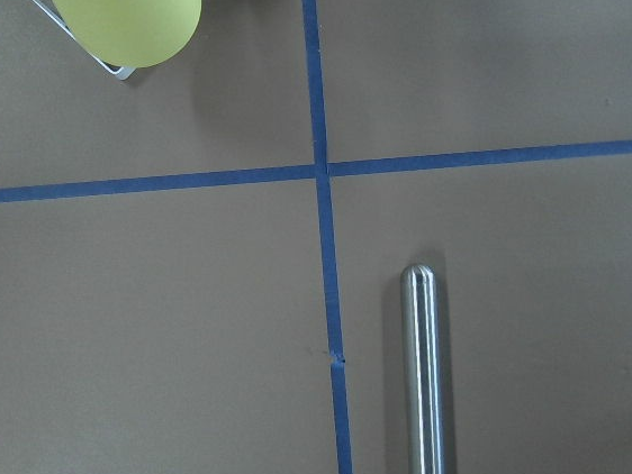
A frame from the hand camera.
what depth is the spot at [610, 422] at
37.5 cm

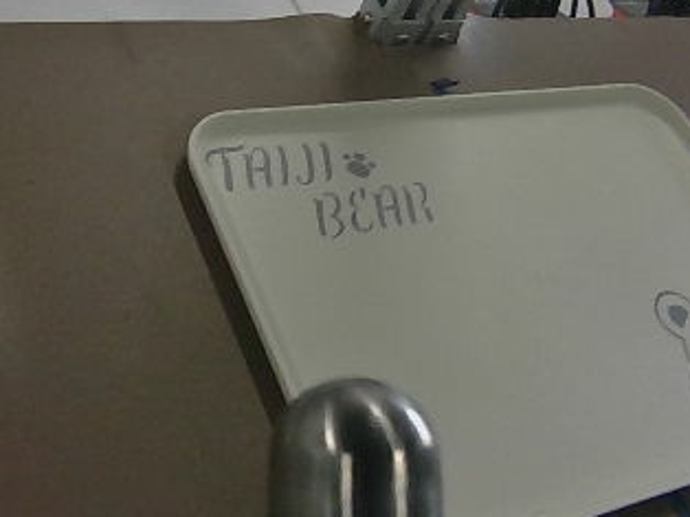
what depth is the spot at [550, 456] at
53.1 cm

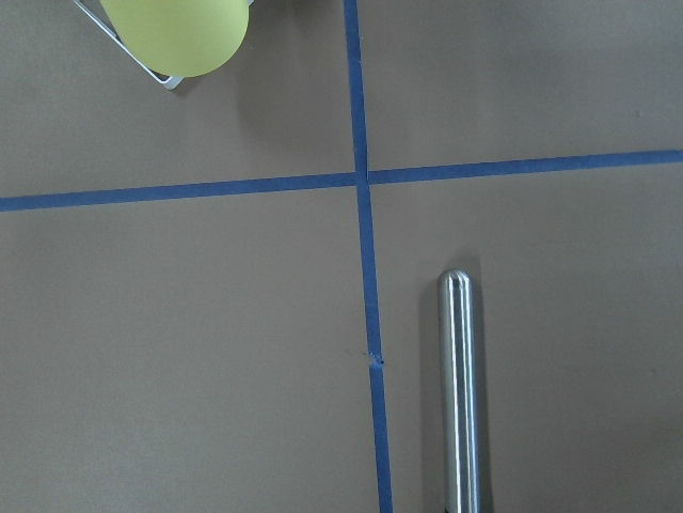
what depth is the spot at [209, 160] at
36.4 cm

